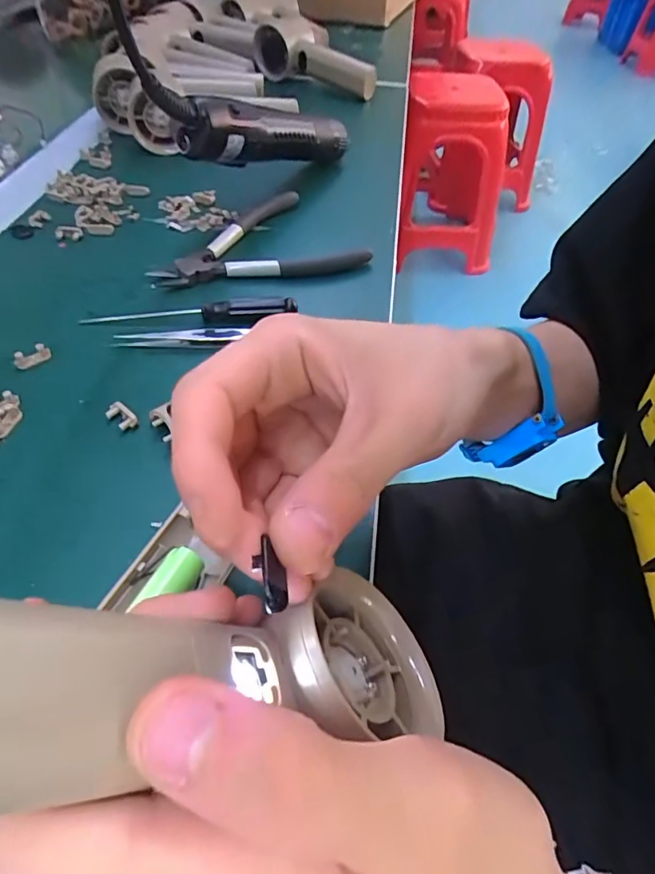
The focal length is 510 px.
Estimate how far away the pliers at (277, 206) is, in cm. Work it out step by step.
Edges: (146, 273), (372, 257)
Real size across the line of sight ≈ 17.5 cm
Size in pixels = sqrt((372 - 146)^2 + (273 - 257)^2) = 227 px
Depth = focal length * real size / size in pixels = 510 * 17.5 / 227 = 39.3 cm
